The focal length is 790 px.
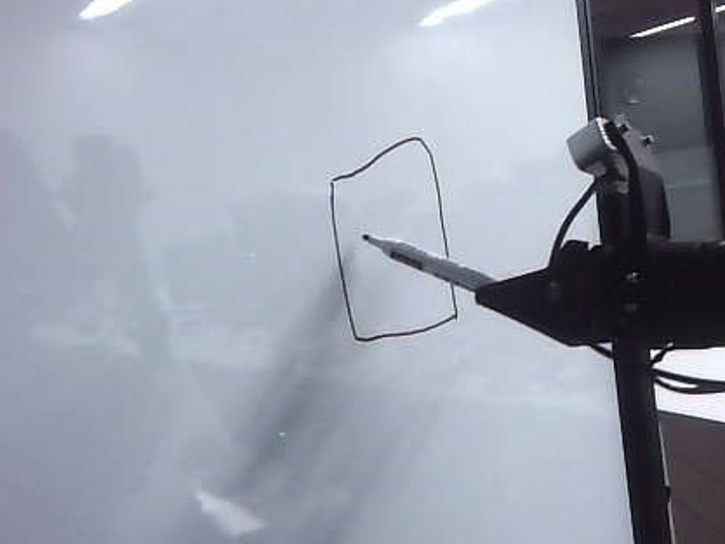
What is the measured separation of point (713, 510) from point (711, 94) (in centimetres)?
256.0

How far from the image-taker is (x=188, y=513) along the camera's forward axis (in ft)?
1.586

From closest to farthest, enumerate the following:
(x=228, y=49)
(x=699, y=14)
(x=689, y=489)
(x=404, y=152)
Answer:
(x=228, y=49) → (x=404, y=152) → (x=689, y=489) → (x=699, y=14)

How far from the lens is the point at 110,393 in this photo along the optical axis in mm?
452

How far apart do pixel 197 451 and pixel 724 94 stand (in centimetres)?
382.3

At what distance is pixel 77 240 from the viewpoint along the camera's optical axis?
17.24 inches

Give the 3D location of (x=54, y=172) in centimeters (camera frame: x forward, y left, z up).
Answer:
(43.0, 16.4, 5.3)

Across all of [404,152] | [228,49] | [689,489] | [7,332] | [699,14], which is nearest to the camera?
[7,332]

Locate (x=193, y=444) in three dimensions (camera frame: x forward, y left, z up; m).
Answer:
(0.484, 0.103, -0.106)

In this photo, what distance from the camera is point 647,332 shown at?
421 mm

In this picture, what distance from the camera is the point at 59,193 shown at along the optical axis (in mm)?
432

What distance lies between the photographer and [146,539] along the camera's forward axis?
0.468 metres

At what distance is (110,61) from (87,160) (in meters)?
0.057

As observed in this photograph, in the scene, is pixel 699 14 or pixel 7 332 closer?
pixel 7 332

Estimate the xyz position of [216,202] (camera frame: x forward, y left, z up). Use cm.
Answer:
(49.0, 9.0, 4.3)

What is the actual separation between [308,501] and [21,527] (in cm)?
18.4

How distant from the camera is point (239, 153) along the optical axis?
1.637 feet

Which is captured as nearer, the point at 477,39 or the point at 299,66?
the point at 299,66

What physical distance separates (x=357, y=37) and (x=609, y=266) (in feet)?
0.816

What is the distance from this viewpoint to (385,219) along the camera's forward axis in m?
0.573

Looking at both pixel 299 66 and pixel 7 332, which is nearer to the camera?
pixel 7 332

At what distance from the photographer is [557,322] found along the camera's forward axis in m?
0.429
